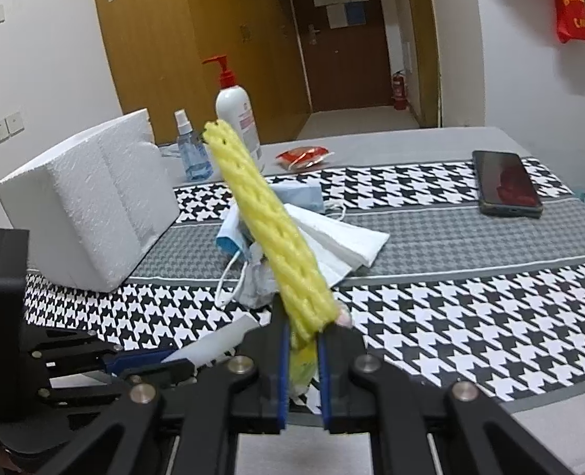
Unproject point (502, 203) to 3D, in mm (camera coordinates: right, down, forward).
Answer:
(229, -34, 294)

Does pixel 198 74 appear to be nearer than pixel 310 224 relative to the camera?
No

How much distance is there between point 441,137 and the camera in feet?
1.65

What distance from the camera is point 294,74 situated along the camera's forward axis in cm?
311.0

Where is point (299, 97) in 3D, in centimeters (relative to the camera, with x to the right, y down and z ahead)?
(7.4, -153.9, 328.2)

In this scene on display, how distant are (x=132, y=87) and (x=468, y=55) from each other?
173.9 cm

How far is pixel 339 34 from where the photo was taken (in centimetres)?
320.0

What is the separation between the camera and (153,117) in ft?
5.11

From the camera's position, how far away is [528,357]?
0.17 metres

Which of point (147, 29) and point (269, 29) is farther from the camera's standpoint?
point (269, 29)

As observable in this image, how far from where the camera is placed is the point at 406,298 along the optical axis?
242mm

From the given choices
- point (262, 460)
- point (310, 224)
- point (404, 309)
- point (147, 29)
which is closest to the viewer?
point (262, 460)

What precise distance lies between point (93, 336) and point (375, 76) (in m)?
3.97

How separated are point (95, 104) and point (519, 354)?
185.2cm

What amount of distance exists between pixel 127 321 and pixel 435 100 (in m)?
2.87

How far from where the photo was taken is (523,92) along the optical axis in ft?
3.29

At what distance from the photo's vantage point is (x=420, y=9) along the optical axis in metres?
2.00
